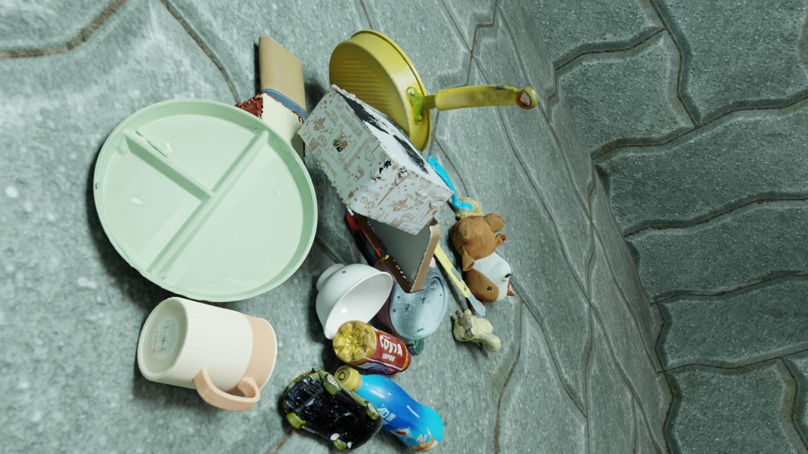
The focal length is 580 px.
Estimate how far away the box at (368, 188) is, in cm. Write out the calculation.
Endpoints: (323, 95), (433, 256)
Real size: about 25.6 cm
Size in pixels = sqrt((433 - 323)^2 + (256 - 95)^2) = 195 px
Distance from the camera = focal length * real size / size in pixels = 580 * 25.6 / 195 = 76.1 cm
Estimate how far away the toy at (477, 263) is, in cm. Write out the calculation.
Endpoints: (473, 216), (491, 302)
Real size: about 18.2 cm
Size in pixels = sqrt((491 - 473)^2 + (302 - 216)^2) = 88 px
Distance from the camera = focal length * real size / size in pixels = 580 * 18.2 / 88 = 120.0 cm
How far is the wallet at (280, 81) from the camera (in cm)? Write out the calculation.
Endpoints: (259, 36), (304, 120)
Real size: about 13.5 cm
Size in pixels = sqrt((304 - 259)^2 + (120 - 36)^2) = 95 px
Distance from the camera = focal length * real size / size in pixels = 580 * 13.5 / 95 = 82.4 cm
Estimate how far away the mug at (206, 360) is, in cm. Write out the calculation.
Endpoints: (139, 334), (272, 372)
Real size: about 13.4 cm
Size in pixels = sqrt((272 - 139)^2 + (372 - 334)^2) = 138 px
Distance from the camera = focal length * real size / size in pixels = 580 * 13.4 / 138 = 56.3 cm
